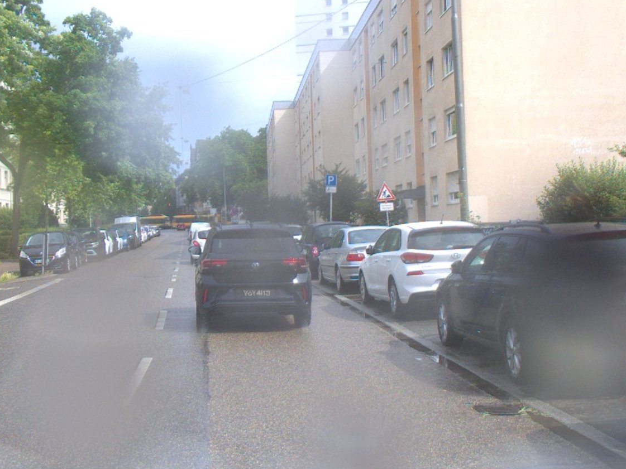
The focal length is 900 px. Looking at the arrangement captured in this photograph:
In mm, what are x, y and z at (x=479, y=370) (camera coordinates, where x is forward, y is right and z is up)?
(9777, 1779, -1383)

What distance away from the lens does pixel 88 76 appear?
151ft

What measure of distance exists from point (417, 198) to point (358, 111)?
24207 mm

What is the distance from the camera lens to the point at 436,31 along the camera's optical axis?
1692 inches

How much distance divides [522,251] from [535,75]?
31.9 meters

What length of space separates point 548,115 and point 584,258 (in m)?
31.8

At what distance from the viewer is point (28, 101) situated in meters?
46.6

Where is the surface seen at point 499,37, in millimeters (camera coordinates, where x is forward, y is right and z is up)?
(38388, 7839, 7935)

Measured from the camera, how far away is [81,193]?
71829mm

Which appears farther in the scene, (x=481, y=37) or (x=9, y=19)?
(x=481, y=37)

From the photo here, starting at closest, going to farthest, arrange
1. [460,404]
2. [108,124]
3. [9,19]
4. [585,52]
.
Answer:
1. [460,404]
2. [9,19]
3. [585,52]
4. [108,124]

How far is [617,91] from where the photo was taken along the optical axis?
38825 millimetres

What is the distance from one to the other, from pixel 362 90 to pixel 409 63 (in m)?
18.5

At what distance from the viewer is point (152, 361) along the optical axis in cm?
1035

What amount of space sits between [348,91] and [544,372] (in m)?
68.5

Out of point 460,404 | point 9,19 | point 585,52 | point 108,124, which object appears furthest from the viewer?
point 108,124

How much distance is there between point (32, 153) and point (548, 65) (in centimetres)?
2478

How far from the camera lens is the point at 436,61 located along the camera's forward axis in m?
43.2

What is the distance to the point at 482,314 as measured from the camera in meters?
8.31

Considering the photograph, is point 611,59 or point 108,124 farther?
point 108,124

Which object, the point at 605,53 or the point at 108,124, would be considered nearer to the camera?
the point at 605,53

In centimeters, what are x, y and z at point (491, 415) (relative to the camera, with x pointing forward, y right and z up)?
(771, 150, -146)

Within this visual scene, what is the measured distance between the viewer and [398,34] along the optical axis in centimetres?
5316
